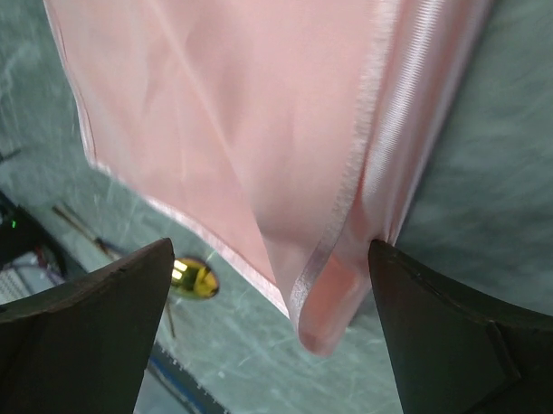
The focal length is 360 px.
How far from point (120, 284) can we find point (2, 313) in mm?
31

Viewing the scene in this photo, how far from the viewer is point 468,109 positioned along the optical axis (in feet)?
0.343

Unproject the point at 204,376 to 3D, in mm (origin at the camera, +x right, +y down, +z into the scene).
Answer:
(-77, 182, 382)

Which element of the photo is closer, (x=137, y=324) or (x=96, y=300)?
(x=96, y=300)

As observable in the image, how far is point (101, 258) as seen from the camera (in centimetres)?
41.2

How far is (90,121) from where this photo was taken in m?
0.259

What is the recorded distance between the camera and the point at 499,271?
0.122 m

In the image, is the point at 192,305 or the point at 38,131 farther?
the point at 38,131

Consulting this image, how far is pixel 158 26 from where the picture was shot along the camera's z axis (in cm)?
16.8

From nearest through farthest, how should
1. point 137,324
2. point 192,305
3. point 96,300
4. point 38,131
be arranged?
point 96,300
point 137,324
point 192,305
point 38,131

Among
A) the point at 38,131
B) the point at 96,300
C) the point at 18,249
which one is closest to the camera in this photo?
the point at 96,300

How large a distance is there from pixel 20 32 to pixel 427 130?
308 mm

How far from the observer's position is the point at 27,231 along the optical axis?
55.4 centimetres

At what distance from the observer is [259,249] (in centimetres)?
19.8

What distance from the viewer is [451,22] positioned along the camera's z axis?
9.1cm

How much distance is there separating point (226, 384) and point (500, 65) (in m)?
0.351

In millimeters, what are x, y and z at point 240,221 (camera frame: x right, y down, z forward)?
(-20, 8, 199)

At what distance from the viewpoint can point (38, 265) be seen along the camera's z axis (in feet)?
2.015

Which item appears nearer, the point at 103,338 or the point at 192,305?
the point at 103,338

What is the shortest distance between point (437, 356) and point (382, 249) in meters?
0.053

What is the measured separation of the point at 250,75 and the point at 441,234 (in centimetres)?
9.7

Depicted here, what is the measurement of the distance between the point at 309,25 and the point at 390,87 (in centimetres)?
3.6

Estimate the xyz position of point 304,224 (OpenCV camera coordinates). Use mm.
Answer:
(12, 8, 157)
